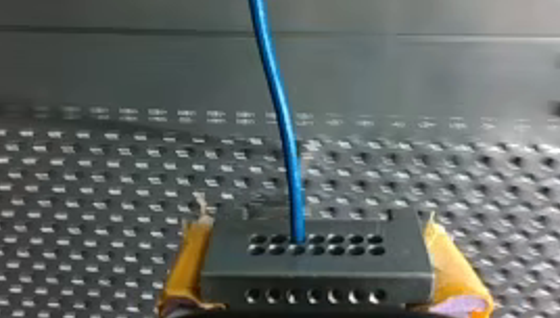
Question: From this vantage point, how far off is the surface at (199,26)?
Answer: about 16.0 inches

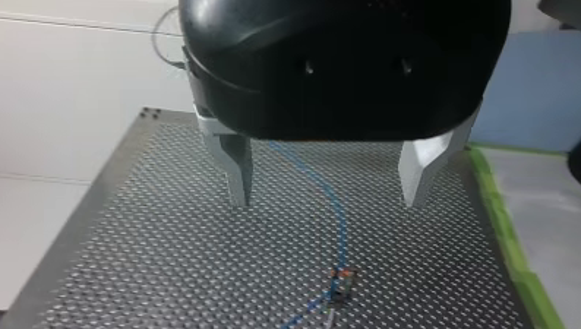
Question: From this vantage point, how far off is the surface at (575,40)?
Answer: about 55.4 inches

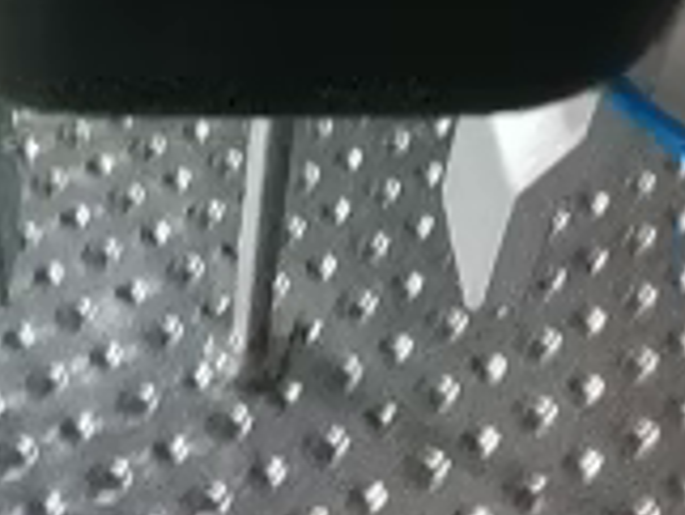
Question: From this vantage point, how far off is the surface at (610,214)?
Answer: about 12.9 inches

